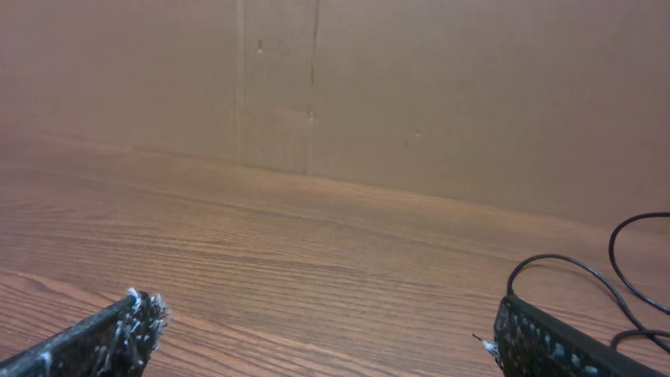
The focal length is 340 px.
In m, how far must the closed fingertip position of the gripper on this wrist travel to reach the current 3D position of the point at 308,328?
0.251

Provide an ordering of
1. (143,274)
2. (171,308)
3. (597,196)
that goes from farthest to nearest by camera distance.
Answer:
(597,196) > (143,274) > (171,308)

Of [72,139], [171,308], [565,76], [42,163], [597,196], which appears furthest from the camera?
[72,139]

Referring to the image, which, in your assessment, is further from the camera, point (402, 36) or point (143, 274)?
point (402, 36)

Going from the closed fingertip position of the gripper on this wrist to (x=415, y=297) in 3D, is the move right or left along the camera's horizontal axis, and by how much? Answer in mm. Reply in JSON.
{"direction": "right", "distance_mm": 91}

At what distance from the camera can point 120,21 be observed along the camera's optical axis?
628 millimetres

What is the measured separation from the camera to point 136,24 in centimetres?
62.4

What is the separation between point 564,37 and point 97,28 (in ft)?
2.643

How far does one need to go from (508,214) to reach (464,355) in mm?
340

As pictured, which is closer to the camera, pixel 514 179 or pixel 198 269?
pixel 198 269

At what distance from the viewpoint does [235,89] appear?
631 millimetres

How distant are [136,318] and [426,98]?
0.554 metres

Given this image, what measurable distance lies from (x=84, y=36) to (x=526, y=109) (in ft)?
2.681

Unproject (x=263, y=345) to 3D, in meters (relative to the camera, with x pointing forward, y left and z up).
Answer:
(0.302, 0.062, -0.141)

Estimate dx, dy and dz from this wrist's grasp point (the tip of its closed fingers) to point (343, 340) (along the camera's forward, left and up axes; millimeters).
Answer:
(219, -11, -108)

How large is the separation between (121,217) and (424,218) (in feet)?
1.462

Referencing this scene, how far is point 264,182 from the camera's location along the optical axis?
2.018ft

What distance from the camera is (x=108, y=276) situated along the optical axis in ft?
1.193

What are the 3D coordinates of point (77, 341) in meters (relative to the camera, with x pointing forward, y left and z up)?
(0.065, 0.049, -0.030)

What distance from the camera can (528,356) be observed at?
8.0cm

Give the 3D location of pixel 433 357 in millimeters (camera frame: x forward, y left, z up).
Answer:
(304, -91, -153)

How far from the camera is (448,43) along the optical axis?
52.7 centimetres

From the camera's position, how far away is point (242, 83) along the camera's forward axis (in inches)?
24.51

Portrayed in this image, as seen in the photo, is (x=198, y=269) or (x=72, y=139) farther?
(x=72, y=139)

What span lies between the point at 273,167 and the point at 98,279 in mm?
366

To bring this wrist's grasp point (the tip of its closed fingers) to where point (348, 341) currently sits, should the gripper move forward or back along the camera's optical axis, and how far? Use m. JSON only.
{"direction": "forward", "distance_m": 0.218}

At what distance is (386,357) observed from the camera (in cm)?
30.1
